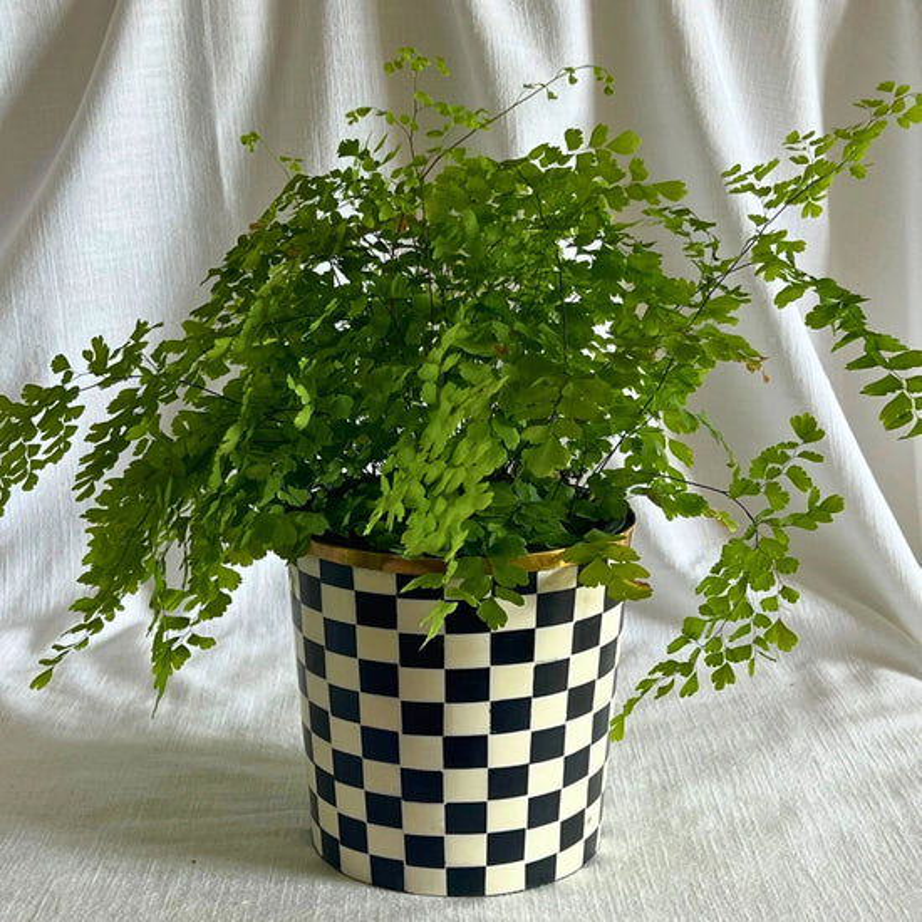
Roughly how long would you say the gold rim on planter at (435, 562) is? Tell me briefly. That's around 18 centimeters.
